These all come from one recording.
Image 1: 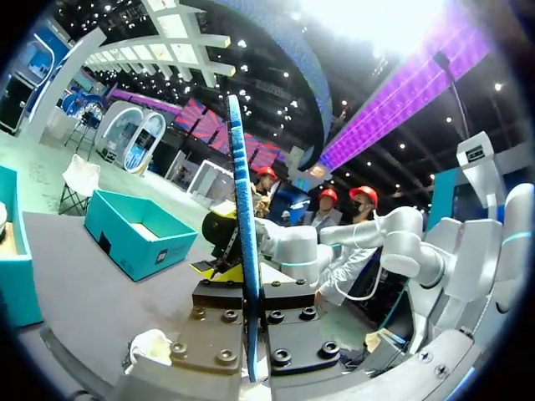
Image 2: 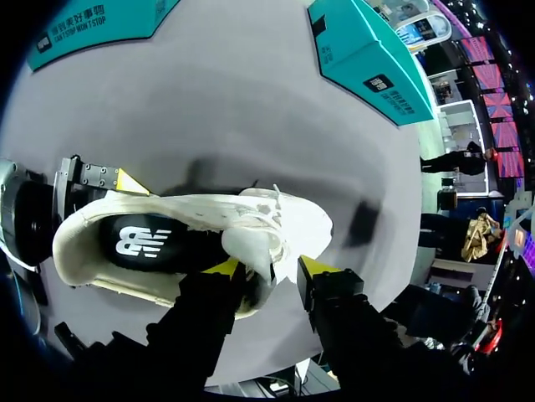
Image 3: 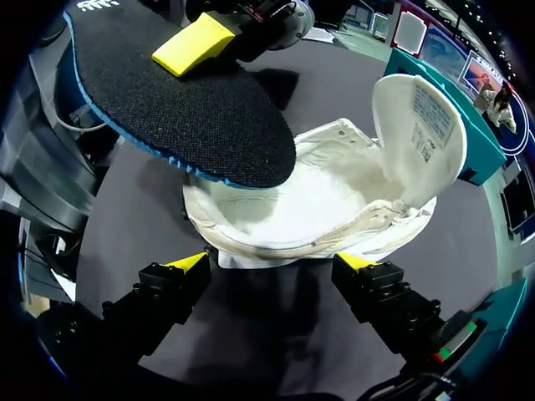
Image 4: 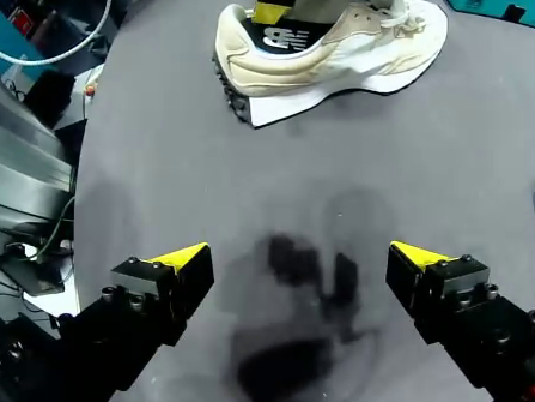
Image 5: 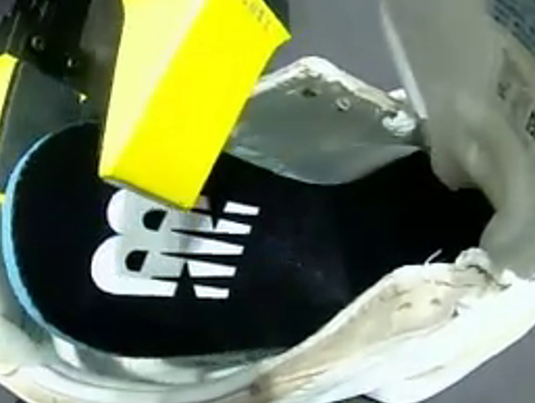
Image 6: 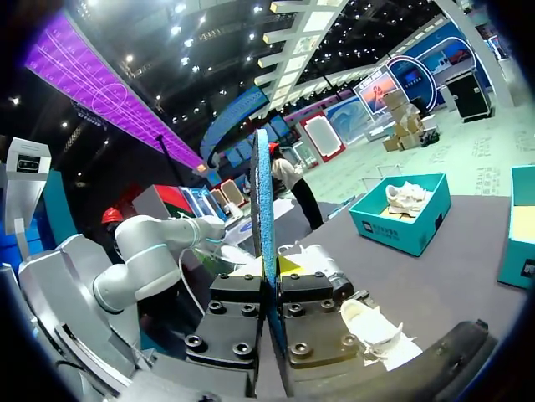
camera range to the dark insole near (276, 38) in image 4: 0.6 ft
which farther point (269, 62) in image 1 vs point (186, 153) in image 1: point (186, 153) in image 1
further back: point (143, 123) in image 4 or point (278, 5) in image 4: point (143, 123) in image 4
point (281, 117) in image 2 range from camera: 0.8 ft
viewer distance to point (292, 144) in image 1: 22.7 ft
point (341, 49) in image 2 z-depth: 0.7 ft
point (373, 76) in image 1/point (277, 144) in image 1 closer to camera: point (373, 76) in image 1
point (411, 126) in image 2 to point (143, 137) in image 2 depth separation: 1.2 ft
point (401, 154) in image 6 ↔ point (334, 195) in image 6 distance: 6.5 ft
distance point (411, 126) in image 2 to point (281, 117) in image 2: 2.1 ft
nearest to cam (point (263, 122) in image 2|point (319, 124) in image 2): point (263, 122) in image 2
